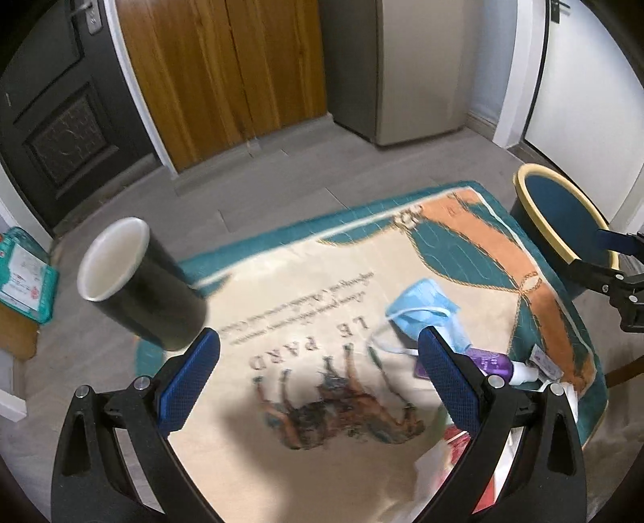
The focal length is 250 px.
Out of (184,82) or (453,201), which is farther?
(184,82)

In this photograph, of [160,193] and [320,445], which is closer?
[320,445]

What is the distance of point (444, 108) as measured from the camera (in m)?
0.733

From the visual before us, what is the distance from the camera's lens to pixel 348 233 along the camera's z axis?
0.275 metres

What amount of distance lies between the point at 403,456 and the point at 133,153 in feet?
4.715

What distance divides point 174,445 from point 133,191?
1086 mm

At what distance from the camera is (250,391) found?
0.188m

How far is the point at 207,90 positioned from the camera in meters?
0.542

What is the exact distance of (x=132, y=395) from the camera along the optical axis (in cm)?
5.3

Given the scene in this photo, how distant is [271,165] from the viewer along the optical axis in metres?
0.778

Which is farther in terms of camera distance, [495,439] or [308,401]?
[308,401]

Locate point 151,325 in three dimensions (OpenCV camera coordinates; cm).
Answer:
(-14.0, 5.2, 16.8)

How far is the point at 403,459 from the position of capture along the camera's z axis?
14.4 centimetres

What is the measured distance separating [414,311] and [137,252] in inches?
8.61

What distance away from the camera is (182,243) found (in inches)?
24.22

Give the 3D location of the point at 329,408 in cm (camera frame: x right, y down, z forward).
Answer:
(0.9, 11.8, 17.7)

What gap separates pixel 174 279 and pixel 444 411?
256 millimetres

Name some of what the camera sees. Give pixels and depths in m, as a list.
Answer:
- black cup (141, 285): 0.143 m
